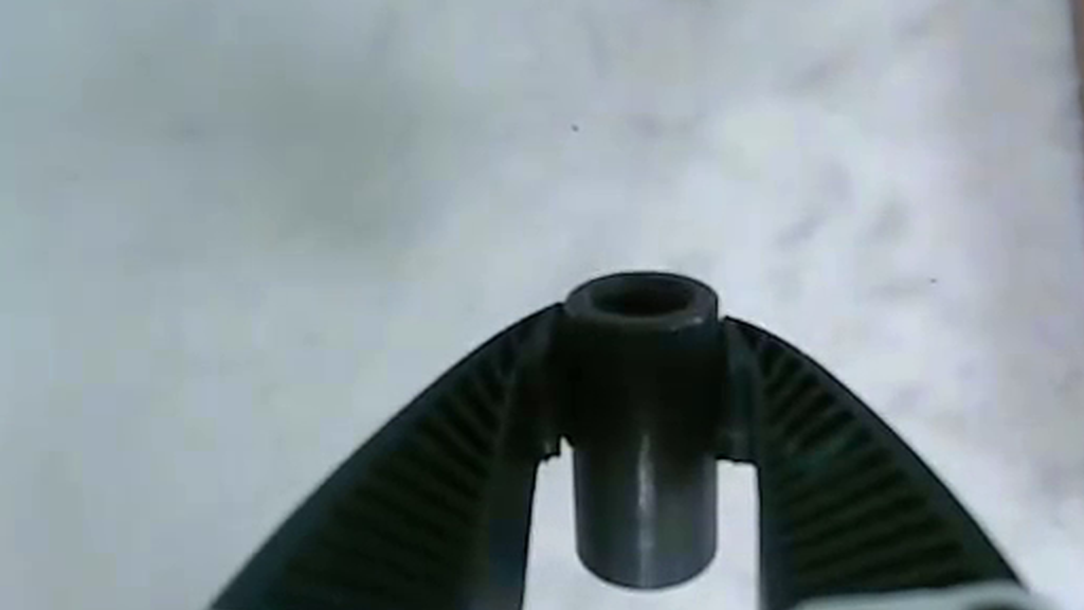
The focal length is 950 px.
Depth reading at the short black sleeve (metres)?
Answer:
0.121 m
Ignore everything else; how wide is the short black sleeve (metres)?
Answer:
0.021 m
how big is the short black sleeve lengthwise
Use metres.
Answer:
0.042 m
